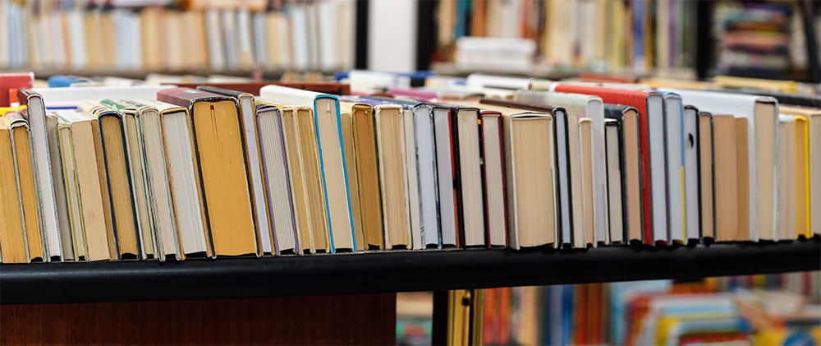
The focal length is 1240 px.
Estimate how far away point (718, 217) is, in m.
1.830
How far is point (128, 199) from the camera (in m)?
1.612
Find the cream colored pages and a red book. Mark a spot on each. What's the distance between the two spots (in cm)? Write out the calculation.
Cream colored pages: at (470, 177), depth ≈ 171.1 cm
Red book: at (644, 135), depth ≈ 176.9 cm
Offset in the image plane ≈ 25.6 cm
Depth offset = 176.9 - 171.1 = 5.8 cm
Total distance = √(offset in the image plane² + depth offset²) = √(25.6² + 5.8²) = 26.2 cm
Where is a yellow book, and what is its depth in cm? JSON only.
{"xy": [221, 168], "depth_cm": 161.6}
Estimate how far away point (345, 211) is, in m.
1.673
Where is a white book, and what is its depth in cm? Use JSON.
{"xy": [43, 173], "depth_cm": 157.3}
